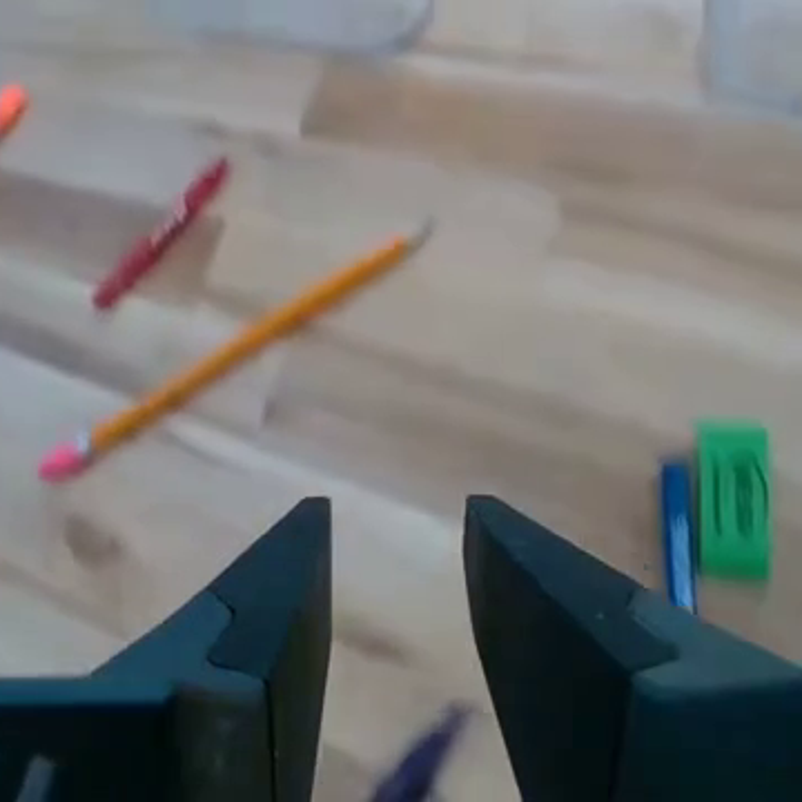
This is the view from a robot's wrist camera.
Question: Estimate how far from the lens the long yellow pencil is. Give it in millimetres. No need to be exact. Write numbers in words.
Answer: Three hundred twenty-six millimetres.

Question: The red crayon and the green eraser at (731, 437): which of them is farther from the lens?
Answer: The red crayon.

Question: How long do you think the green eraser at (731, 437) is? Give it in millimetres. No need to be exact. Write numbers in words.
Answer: Forty-nine millimetres.

